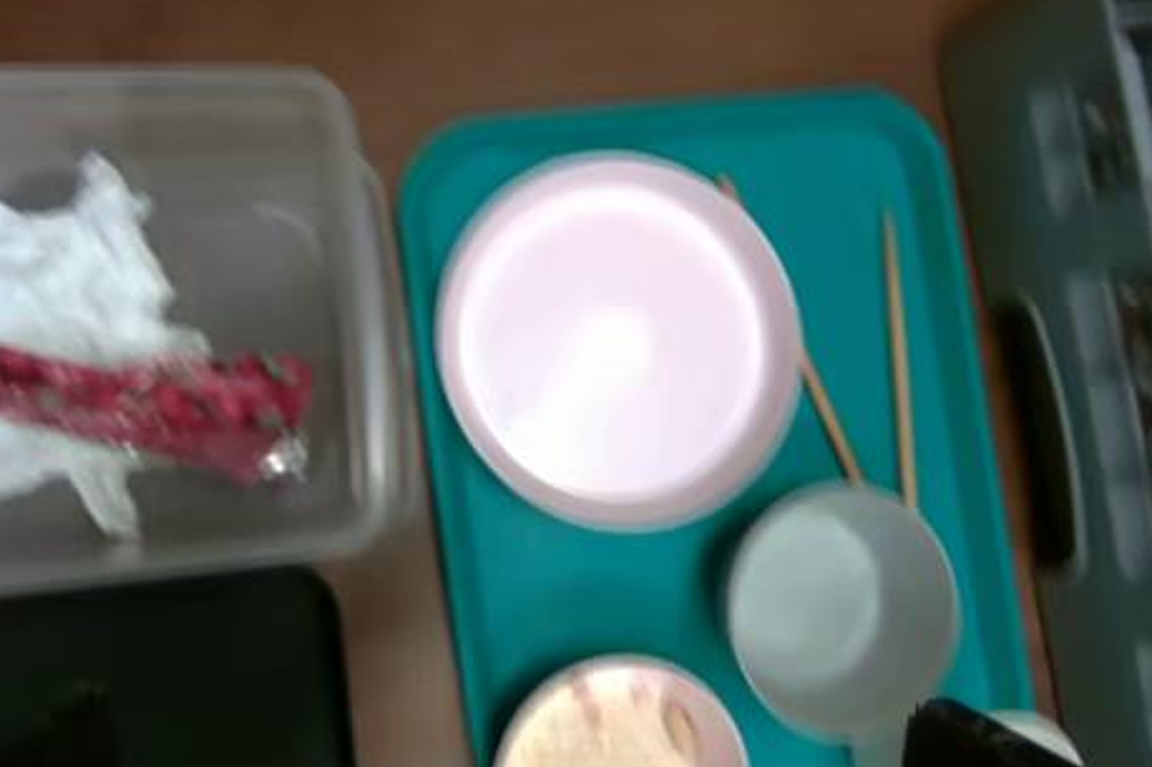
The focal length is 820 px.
- If the white cup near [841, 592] tows the red wrapper behind it, which way is the pair heading in the image, left or right?
- Right.
- Which way should the wrist shift in the image, right or left, to go from hovering above the white cup to hovering above the red wrapper?
- Left.
- Reading the photo row by row from the bottom, which of the white cup or the red wrapper would you reach first?
- The white cup.
- Counting pixel rows from the top of the image, which of the red wrapper or the white cup has the higher row index?
- The white cup.
